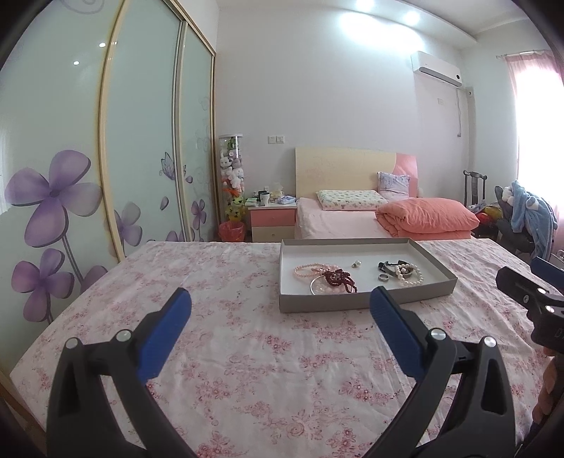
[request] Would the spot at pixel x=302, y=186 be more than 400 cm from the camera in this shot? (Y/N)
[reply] N
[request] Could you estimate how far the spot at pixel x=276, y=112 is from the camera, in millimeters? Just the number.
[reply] 2094
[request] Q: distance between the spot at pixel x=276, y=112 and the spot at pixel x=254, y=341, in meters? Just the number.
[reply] 2.318
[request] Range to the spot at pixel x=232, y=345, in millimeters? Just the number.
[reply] 244
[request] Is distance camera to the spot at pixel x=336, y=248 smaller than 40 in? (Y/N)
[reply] Y
